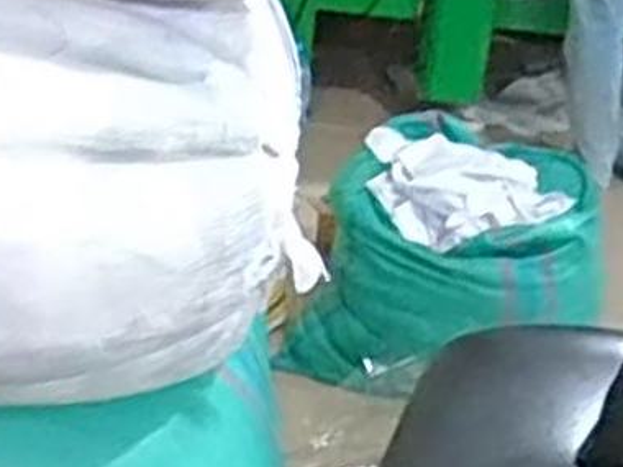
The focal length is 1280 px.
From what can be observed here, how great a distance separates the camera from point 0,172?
0.85 meters

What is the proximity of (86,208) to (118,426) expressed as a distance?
24.3 centimetres

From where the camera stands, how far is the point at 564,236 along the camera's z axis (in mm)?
2050

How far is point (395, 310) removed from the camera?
2.04 meters

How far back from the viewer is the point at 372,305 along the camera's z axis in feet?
6.95

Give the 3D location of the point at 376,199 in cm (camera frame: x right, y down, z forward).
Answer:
(10.9, -5.7, 218.0)

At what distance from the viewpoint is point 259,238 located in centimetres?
98.0

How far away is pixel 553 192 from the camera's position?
2.19 m

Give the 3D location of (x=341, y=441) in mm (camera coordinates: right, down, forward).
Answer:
(50, 339, 2074)

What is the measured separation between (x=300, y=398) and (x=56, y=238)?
126.6cm

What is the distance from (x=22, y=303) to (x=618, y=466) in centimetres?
64.6

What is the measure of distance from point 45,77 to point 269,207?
21.4cm

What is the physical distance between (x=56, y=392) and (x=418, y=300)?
1145 millimetres

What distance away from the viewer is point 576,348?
1473 millimetres

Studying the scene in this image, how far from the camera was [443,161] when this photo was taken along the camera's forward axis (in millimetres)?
2162

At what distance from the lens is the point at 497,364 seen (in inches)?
58.84

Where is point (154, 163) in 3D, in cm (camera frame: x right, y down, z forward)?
(-10.7, -4.8, 88.7)
